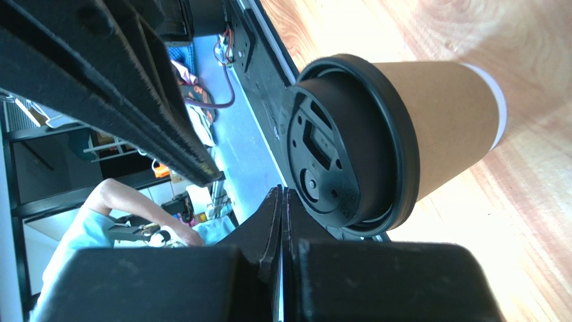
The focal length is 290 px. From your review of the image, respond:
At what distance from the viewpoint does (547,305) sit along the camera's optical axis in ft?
0.530

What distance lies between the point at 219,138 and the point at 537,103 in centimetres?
70.3

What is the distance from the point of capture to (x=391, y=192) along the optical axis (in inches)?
4.49

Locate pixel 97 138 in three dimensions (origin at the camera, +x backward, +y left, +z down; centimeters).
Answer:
(-433.8, 280.9, -32.7)

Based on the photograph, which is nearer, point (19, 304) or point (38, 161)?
point (19, 304)

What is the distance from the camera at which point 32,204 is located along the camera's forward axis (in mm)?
3626

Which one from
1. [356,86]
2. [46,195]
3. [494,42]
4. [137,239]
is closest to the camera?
[356,86]

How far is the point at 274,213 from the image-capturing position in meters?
0.105

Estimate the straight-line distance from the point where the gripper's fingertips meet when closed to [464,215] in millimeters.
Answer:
131

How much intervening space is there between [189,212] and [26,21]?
103.9 cm

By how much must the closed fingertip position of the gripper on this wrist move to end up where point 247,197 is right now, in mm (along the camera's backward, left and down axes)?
(-530, 82, 71)

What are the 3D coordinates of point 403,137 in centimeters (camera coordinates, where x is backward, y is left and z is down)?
(-10.4, -4.4, -0.8)

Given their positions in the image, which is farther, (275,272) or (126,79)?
(126,79)

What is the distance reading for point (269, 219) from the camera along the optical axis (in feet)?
0.322

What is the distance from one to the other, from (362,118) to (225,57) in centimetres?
43.7

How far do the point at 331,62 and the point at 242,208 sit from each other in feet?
2.203

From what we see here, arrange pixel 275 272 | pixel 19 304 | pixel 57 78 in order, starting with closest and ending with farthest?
pixel 275 272 < pixel 57 78 < pixel 19 304

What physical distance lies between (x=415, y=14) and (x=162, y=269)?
20.9cm

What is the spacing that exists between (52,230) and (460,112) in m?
4.731

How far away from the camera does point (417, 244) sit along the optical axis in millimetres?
34

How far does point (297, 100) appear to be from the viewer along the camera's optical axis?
0.134m

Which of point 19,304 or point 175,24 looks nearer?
point 175,24

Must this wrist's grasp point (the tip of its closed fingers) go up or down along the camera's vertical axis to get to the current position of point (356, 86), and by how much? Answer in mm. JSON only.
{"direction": "up", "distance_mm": 47}

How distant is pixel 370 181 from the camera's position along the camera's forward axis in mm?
109

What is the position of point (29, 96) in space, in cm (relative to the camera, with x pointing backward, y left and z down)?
(-9.0, 8.0, -2.0)

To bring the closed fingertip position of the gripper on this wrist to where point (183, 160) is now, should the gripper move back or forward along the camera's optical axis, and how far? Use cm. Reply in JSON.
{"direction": "back", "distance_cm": 2.2}

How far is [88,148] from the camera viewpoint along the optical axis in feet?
14.047
